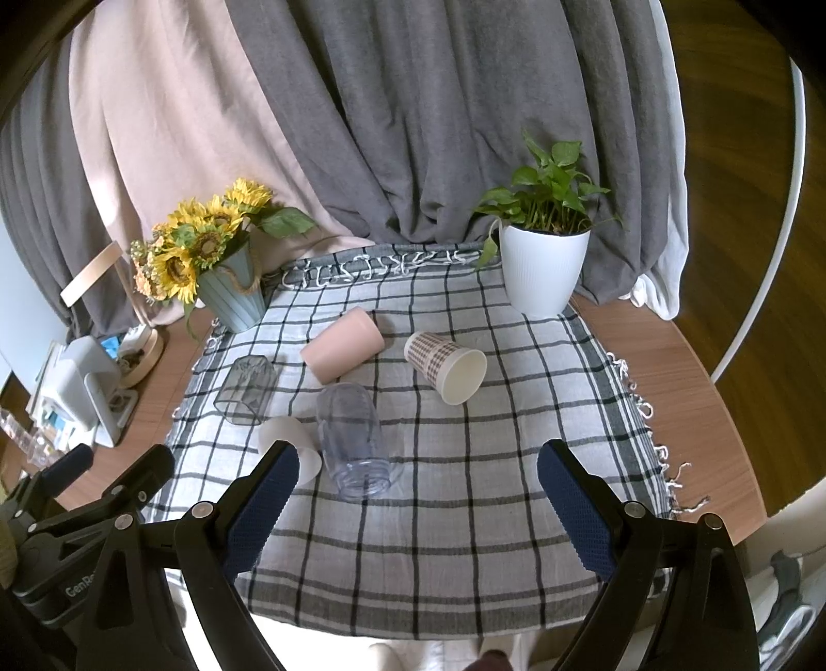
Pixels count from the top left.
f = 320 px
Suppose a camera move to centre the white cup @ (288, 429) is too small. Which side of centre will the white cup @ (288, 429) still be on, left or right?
Left

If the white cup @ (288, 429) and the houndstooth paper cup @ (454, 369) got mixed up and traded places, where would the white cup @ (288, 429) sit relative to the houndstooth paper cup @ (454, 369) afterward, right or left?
Right

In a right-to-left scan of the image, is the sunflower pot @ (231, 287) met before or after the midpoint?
After

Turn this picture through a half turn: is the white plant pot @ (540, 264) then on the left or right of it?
Left

